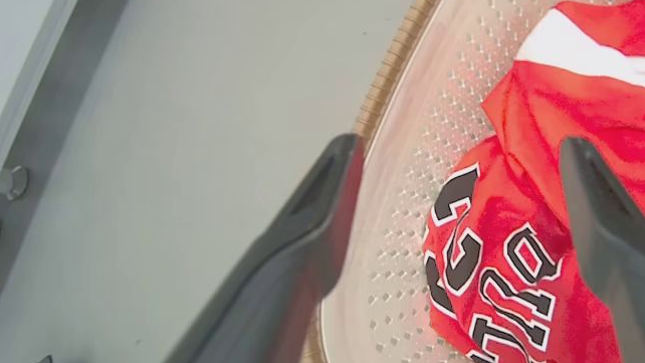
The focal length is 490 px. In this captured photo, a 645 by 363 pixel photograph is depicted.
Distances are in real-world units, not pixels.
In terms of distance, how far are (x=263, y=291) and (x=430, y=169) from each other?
236 mm

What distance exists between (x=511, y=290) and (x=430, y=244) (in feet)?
0.19

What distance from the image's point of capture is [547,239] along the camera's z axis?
27.0cm

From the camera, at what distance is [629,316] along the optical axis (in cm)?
6.7

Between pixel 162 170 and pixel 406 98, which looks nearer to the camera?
pixel 406 98

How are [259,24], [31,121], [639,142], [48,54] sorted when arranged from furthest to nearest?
[31,121]
[48,54]
[259,24]
[639,142]

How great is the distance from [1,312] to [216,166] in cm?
33.5

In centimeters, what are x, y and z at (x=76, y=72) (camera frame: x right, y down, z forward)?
(-27.8, -12.8, 63.8)

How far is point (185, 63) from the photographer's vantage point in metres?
0.55

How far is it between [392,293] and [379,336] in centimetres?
2.8

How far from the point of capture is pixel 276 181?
470 mm

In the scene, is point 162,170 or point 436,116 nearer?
point 436,116

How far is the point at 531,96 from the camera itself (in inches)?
10.43

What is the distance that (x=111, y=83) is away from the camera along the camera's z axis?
60.9 centimetres

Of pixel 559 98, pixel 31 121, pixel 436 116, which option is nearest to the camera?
pixel 559 98

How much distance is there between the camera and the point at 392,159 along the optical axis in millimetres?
268

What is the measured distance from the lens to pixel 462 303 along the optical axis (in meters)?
0.30

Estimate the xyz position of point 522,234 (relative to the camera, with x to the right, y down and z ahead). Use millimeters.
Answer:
(116, 32, 276)

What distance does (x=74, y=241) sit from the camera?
23.86 inches

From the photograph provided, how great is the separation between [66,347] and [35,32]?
1.046 feet

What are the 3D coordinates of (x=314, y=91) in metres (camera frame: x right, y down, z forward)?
(-0.006, -0.082, 0.459)

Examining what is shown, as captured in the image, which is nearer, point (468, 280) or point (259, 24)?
point (468, 280)

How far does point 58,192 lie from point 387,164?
48.6 cm
